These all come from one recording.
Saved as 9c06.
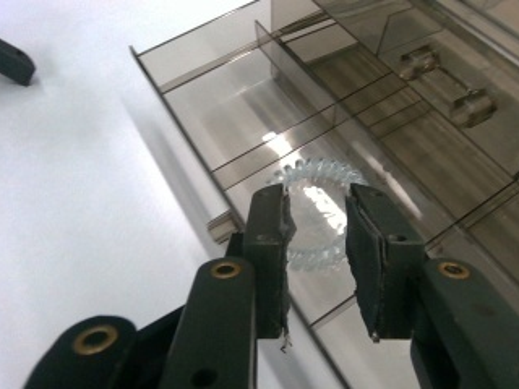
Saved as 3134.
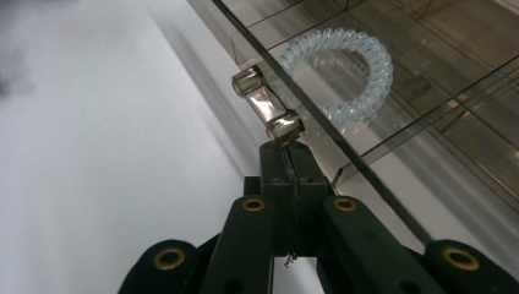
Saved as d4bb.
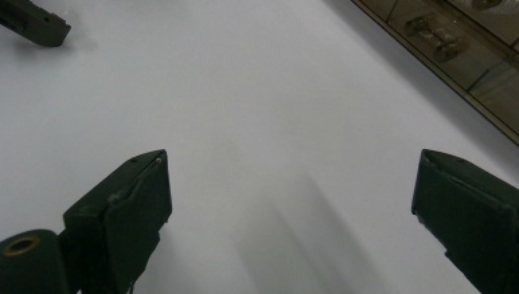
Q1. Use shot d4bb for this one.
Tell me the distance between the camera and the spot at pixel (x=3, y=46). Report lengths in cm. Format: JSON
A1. {"value_cm": 18.7}

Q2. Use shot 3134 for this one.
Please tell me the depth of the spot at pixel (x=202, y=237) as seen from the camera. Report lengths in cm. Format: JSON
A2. {"value_cm": 11.9}

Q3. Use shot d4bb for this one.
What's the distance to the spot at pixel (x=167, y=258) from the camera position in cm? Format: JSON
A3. {"value_cm": 12.9}

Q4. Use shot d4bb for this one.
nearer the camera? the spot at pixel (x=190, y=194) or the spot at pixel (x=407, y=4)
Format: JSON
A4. {"value": "spot at pixel (x=190, y=194)"}

